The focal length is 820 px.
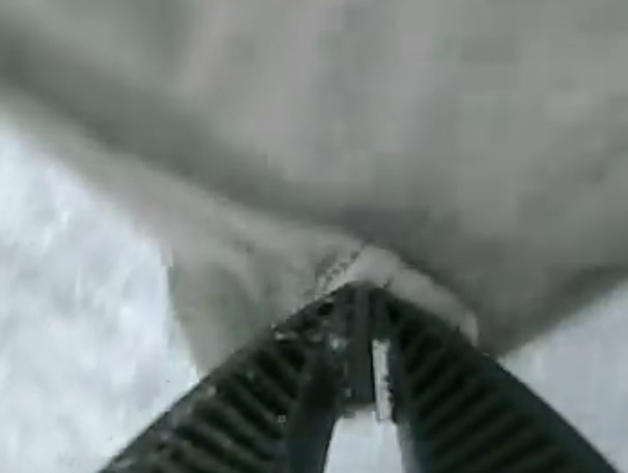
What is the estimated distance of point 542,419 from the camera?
0.328ft

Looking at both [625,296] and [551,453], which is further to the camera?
[625,296]

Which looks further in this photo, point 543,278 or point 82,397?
point 82,397

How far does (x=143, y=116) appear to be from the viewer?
163 mm

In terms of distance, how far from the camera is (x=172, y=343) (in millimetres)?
195

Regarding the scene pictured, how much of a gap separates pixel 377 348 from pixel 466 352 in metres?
0.02

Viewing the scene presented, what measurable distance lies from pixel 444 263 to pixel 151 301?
6.8 centimetres

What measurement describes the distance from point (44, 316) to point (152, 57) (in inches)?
2.97

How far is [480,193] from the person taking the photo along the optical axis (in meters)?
0.15

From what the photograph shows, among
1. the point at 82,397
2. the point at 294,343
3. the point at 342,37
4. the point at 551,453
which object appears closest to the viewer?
the point at 551,453

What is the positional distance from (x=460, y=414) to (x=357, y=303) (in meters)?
0.03

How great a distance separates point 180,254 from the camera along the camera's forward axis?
17.7 centimetres

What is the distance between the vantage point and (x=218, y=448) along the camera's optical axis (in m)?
0.10

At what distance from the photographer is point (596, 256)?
0.511 feet

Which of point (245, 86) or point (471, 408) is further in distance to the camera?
point (245, 86)

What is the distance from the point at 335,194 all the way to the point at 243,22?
37 mm

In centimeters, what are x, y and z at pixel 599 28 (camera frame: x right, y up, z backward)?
(4.7, 3.5, -13.2)

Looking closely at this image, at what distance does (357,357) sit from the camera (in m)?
0.13

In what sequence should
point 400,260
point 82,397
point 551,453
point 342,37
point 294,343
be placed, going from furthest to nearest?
point 82,397 > point 400,260 > point 342,37 > point 294,343 > point 551,453

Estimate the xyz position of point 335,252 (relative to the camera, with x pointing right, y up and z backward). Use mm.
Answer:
(4, -3, -165)

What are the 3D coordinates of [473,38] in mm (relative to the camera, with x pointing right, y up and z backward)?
(27, 34, -138)

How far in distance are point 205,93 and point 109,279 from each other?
54 millimetres

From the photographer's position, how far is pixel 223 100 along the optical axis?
156 mm
